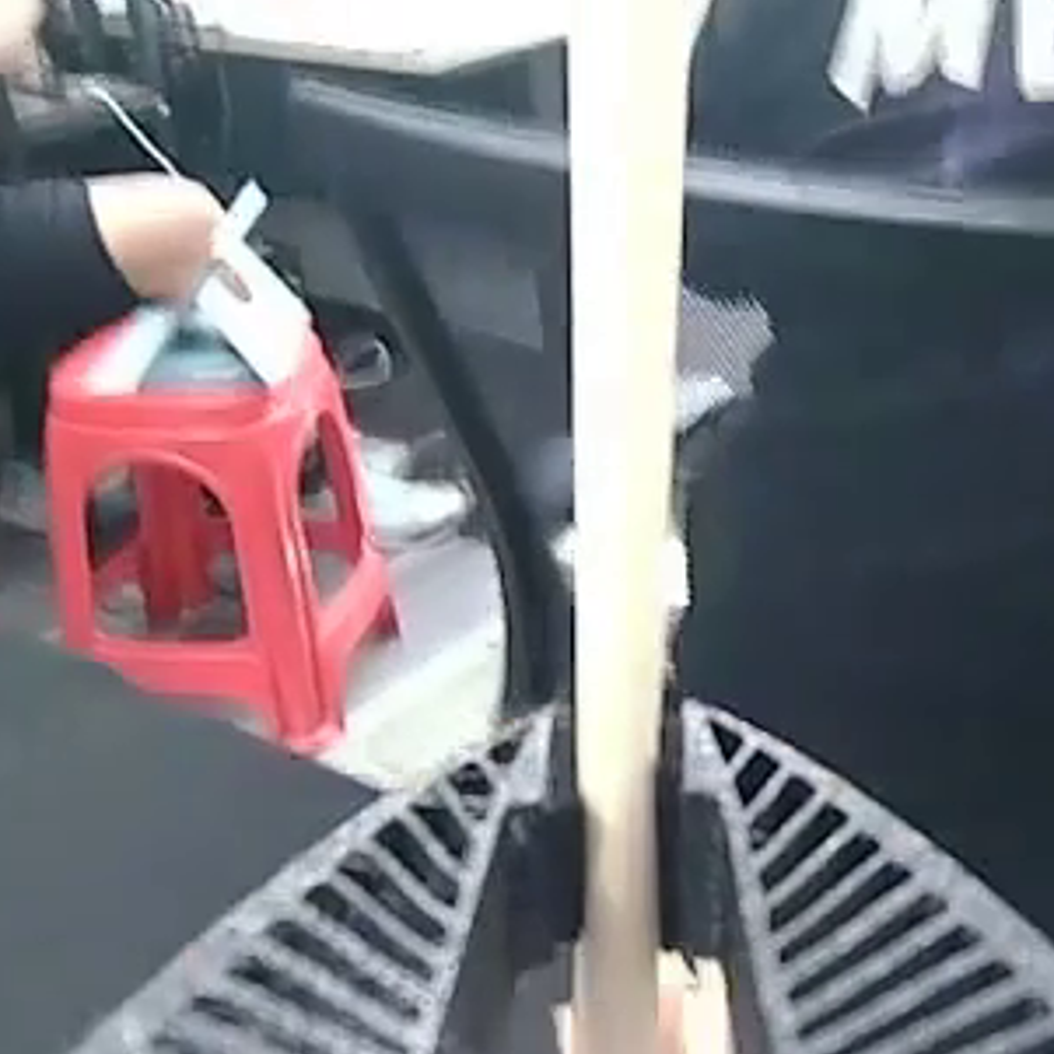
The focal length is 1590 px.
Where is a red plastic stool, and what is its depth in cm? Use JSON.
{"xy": [229, 442], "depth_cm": 127.9}
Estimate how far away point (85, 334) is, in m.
1.442
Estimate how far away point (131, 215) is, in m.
1.399
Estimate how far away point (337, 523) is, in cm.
147.4
